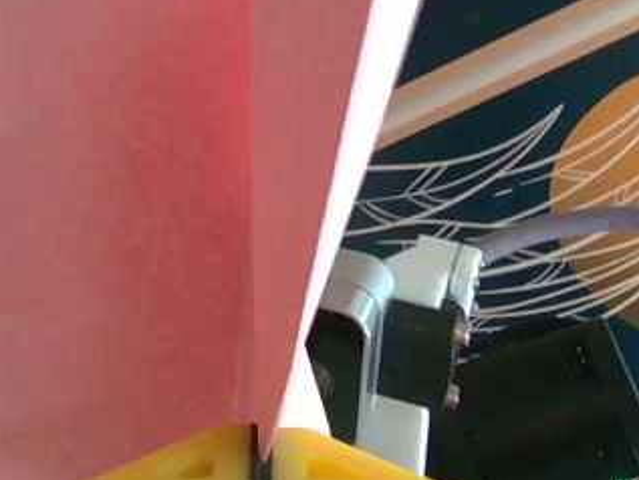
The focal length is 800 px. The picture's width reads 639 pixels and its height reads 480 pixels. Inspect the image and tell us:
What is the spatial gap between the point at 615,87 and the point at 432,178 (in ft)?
0.545

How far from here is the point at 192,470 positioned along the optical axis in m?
0.081

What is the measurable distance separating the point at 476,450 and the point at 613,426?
0.041m

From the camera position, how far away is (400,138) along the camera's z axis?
70.9 centimetres

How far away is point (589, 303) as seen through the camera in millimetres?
704

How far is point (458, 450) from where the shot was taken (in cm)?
25.8

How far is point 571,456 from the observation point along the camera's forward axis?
9.85 inches

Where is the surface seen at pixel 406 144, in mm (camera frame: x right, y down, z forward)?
(76, -85, 710)

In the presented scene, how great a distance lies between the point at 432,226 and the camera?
2.377 feet

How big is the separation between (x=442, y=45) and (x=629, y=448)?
49.0 cm

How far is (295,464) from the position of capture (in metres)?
0.082

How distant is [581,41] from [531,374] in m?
0.471

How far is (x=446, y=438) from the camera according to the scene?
259mm

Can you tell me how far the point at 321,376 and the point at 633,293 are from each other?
571mm

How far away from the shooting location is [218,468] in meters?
0.081

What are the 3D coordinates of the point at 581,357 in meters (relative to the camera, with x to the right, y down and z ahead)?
(0.081, 0.036, 0.259)

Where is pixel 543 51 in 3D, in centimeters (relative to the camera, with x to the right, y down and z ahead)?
(18.5, -15.7, 66.7)

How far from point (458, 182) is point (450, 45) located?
0.390 ft
